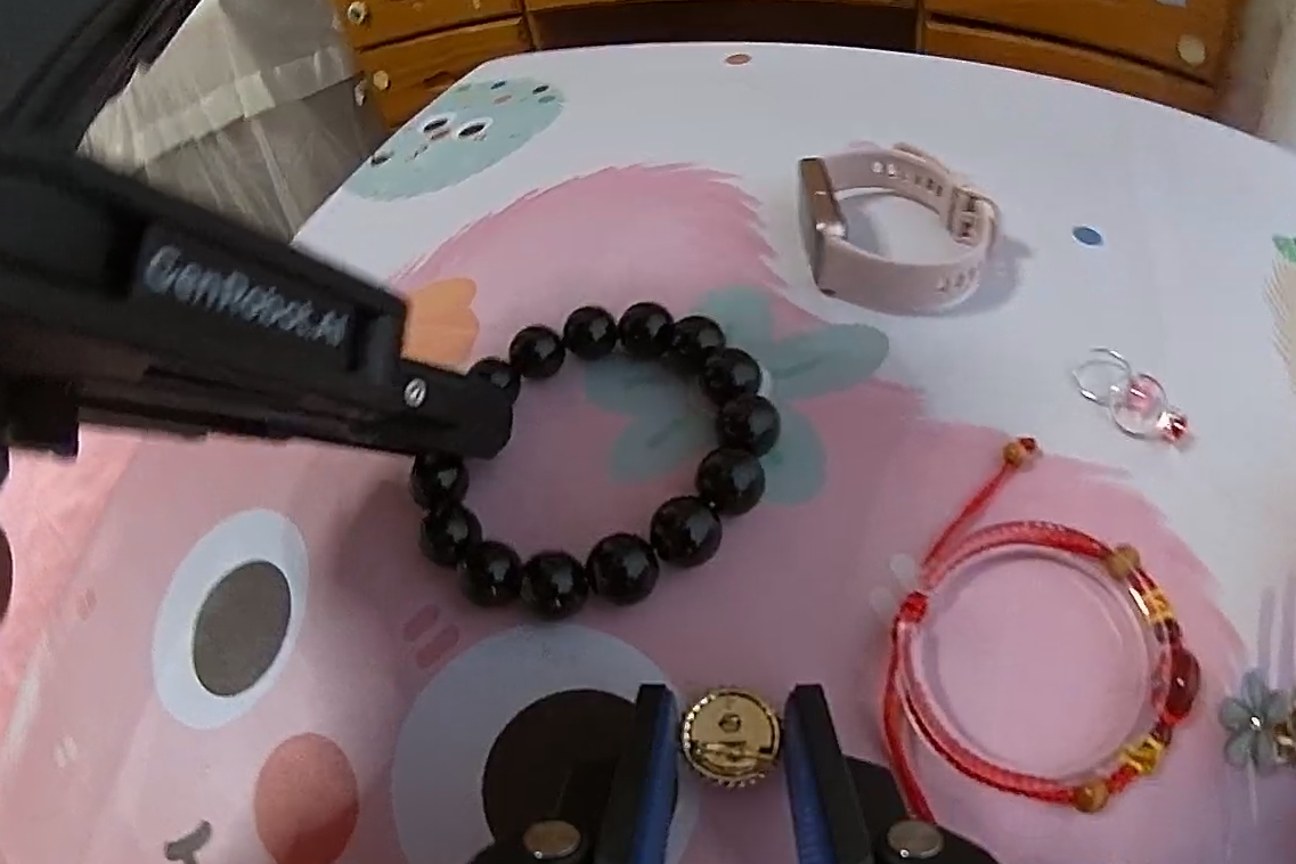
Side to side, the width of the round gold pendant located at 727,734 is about 1.9 centimetres.
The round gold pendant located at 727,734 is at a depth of 12.8 centimetres.
